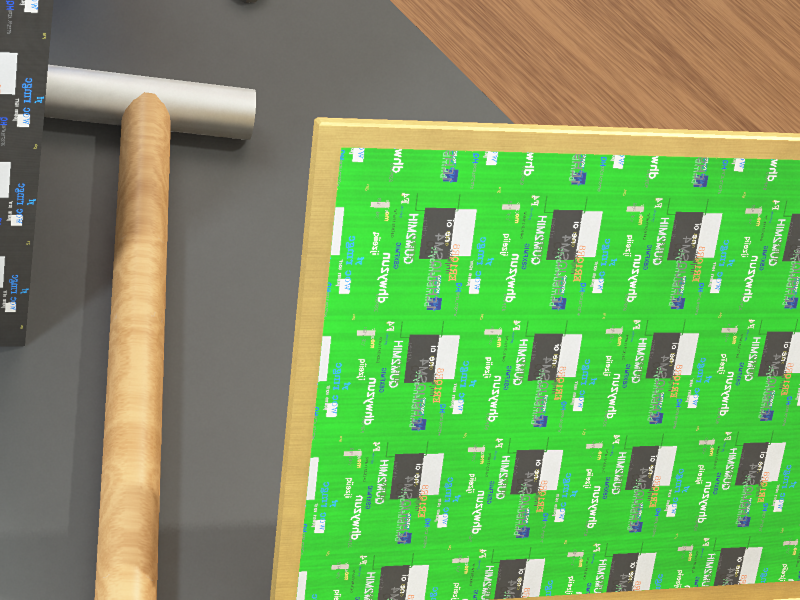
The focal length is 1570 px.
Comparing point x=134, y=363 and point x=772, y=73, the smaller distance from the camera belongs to point x=134, y=363.
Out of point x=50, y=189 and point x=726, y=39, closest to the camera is point x=50, y=189.
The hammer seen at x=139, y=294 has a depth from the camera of 0.721 meters.
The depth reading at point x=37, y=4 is 0.560 meters.
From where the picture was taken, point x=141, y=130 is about 0.785 meters away.
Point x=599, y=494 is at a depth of 0.664 meters.
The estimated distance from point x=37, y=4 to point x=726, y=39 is 1.643 meters.
